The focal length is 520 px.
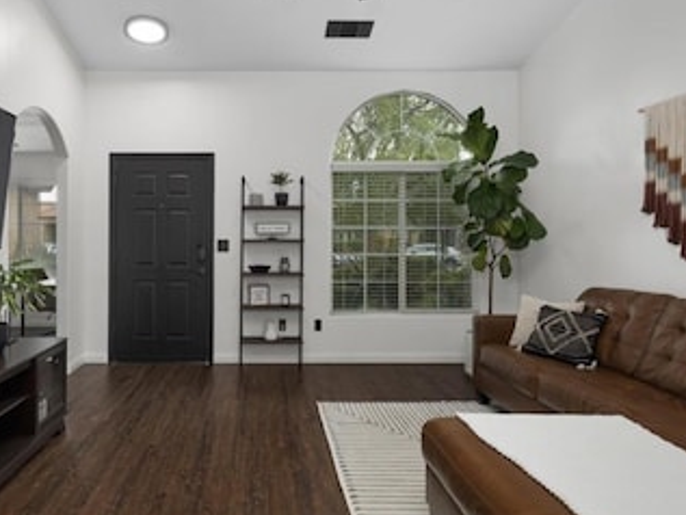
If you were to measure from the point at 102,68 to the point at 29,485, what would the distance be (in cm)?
398

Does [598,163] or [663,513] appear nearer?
[663,513]

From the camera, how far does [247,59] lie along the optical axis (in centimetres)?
492

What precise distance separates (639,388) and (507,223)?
205 cm

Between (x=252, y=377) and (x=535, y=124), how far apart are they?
3641mm

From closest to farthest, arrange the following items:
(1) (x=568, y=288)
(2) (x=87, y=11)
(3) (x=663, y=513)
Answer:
(3) (x=663, y=513)
(2) (x=87, y=11)
(1) (x=568, y=288)

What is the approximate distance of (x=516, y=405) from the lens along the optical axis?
3574mm

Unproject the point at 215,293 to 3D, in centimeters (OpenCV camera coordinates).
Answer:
(-134, 35, 512)

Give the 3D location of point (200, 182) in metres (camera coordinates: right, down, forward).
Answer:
(-1.50, -0.77, 5.09)

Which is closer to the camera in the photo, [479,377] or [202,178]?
[479,377]

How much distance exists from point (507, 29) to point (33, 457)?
496 centimetres

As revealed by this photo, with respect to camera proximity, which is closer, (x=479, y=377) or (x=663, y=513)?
(x=663, y=513)

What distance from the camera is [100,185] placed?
16.1ft

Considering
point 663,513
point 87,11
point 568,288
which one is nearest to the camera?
point 663,513

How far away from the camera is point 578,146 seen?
464 cm

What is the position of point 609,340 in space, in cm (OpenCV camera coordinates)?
(164, 52, 362)

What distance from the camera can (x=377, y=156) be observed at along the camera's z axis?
5.50m

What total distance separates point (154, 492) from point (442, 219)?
13.1ft

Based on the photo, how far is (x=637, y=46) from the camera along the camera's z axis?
389cm

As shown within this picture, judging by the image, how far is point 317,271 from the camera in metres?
5.30

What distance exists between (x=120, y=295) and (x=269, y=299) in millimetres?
1516

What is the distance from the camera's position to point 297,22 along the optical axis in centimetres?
443

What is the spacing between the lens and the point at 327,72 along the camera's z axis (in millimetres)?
5284
